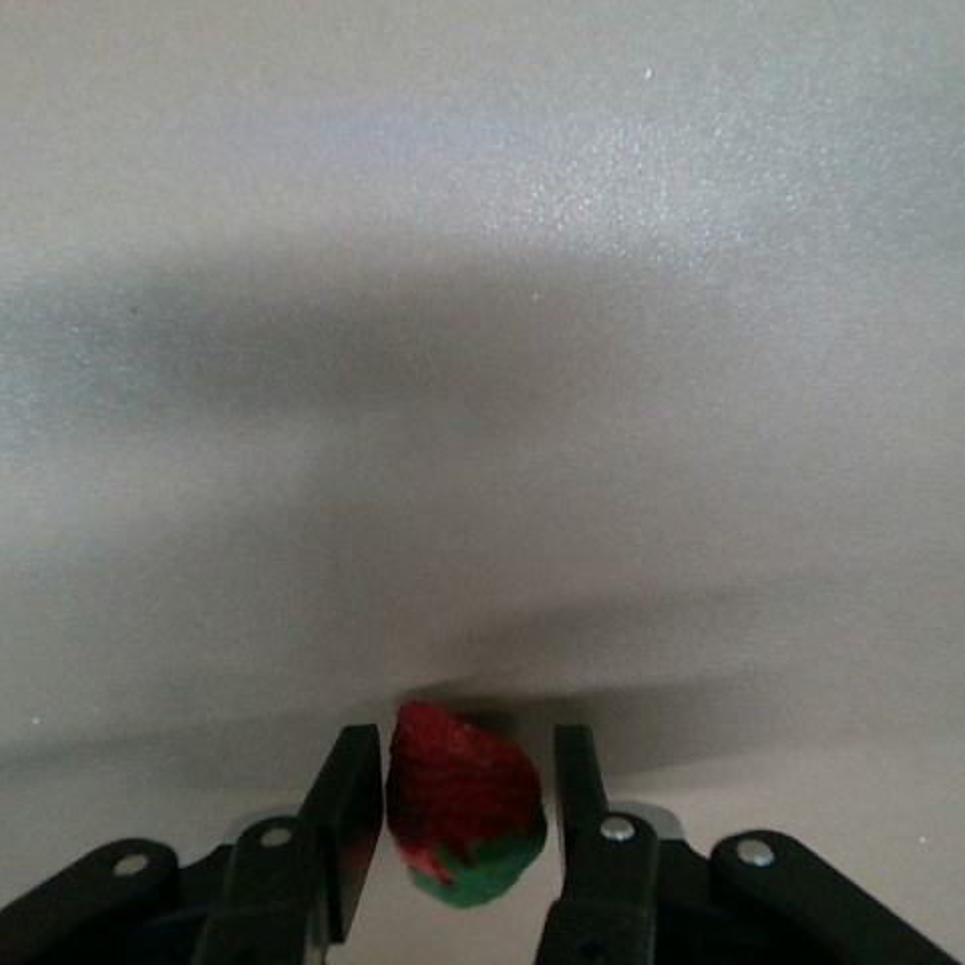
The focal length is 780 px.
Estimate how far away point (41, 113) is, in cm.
13.6
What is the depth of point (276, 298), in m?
0.144
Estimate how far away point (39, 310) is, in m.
0.145
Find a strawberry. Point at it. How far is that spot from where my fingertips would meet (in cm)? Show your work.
Where the fingertips would meet: pixel (466, 768), depth ≈ 16.4 cm
Strawberry: pixel (465, 809), depth ≈ 14.1 cm
Ahead = object depth - fingertip depth = 14.1 - 16.4 = -2.3 cm
Right of the fingertips ≈ 0.1 cm
Down from the fingertips ≈ -0.1 cm
Straight-line distance = √(ahead² + right² + down²) = √((-2.3)² + 0.1² + (-0.1)²) = 2.3 cm
